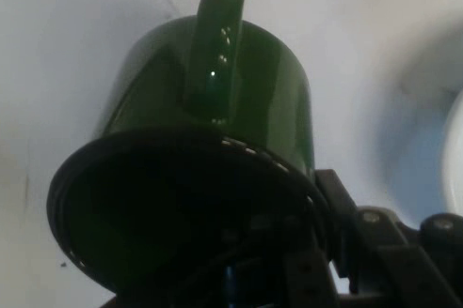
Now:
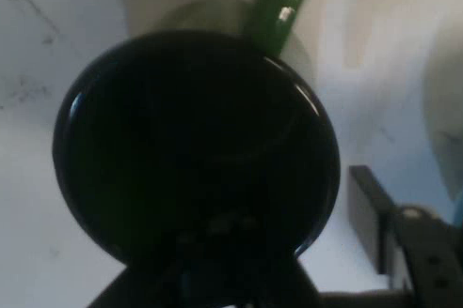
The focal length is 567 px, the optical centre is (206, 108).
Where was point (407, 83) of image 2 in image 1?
[419, 48]
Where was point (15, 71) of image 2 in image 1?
[142, 35]
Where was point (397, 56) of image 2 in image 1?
[412, 28]
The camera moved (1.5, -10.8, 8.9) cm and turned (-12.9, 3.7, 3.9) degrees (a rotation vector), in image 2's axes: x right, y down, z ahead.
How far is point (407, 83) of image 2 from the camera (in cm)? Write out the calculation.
Same point in image 1: (419, 48)
Lens distortion: small
With the camera's turn undone = (419, 48) rotated by (12.9, -3.7, -3.9) degrees = (379, -98)
Parallax in y = -98 - 83 = -181 px
Pixels from centre = -98 - 108 = -206 px
Depth = (focal length * move down - pixels from centre * move ahead) / parallax = (567 * (-10.8) - (-206) * 8.9) / (-181) = (-6123.6 - (-1833.4)) / (-181) = -4290.2 / (-181) = 23.7 cm
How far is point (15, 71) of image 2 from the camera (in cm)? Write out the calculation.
Same point in image 1: (142, 35)
Lens distortion: small
With the camera's turn undone = (142, 35) rotated by (12.9, -3.7, -3.9) degrees = (90, -96)
Parallax in y = -96 - 71 = -167 px
Pixels from centre = -96 - 108 = -204 px
Depth = (focal length * move down - pixels from centre * move ahead) / parallax = (567 * (-10.8) - (-204) * 8.9) / (-167) = (-6123.6 - (-1815.6)) / (-167) = -4308 / (-167) = 25.8 cm
